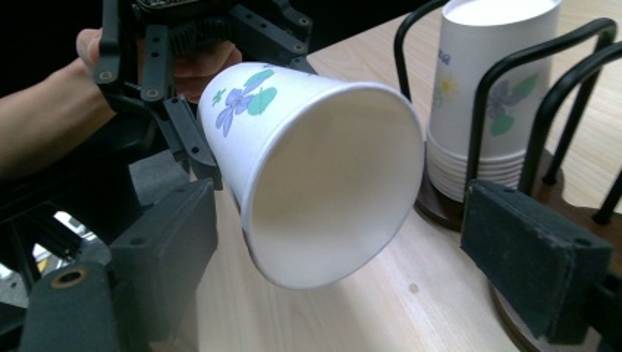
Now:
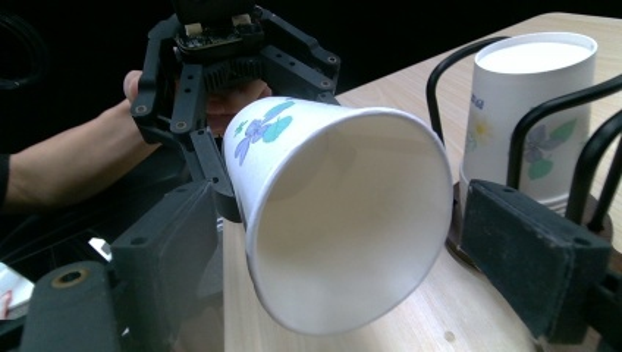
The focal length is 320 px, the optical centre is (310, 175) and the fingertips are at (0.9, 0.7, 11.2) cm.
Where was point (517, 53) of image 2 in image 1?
[485, 4]
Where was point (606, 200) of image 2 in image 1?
[560, 154]
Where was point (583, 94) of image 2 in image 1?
[546, 46]
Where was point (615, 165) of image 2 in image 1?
[571, 120]
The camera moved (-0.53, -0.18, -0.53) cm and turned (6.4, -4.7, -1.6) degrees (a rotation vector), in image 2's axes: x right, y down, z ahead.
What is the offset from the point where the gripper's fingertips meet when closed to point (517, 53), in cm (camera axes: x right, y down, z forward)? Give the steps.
Match in image 1: (485, 4)
Lens distortion: small
Corrected for the turn = (485, 4) rotated by (-6.4, 4.7, 1.6) degrees = (515, 46)
Shift in y = 46 - 53 = -7 px, too small to triangulate
Estimated depth ≈ 17.5 cm
Right of the camera ≈ 11.4 cm
Down from the camera ≈ -6.8 cm
From the fingertips = (right, down, depth) - fingertips = (11.4, -6.8, 17.5) - (0.9, 0.7, 11.2) = (10.5, -7.5, 6.3) cm
Between the fingers? no
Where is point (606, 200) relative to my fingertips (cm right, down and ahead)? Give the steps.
Match in image 1: (560, 154)
Lens distortion: small
Corrected for the turn = (560, 154) rotated by (-6.4, 4.7, 1.6) degrees = (605, 197)
Shift in y = 197 - 200 = -3 px, too small to triangulate
Estimated depth ≈ 19.3 cm
Right of the camera ≈ 18.1 cm
Down from the camera ≈ 1.5 cm
From the fingertips = (right, down, depth) - fingertips = (18.1, 1.5, 19.3) - (0.9, 0.7, 11.2) = (17.2, 0.8, 8.1) cm
Between the fingers? no
